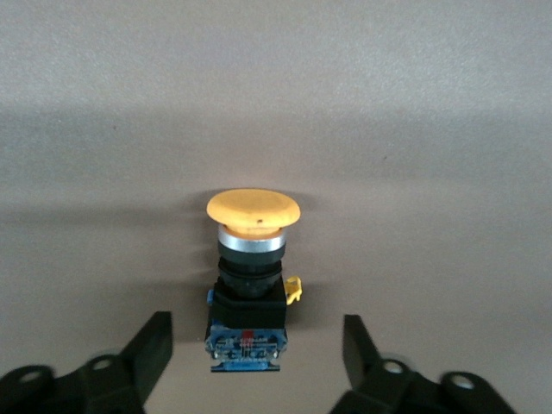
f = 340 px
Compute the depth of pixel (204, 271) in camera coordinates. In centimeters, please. around 16.5 cm
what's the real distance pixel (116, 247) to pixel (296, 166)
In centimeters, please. around 9.3 cm
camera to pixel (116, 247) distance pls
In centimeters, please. around 15.7 cm
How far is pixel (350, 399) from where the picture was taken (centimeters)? around 8.6 cm
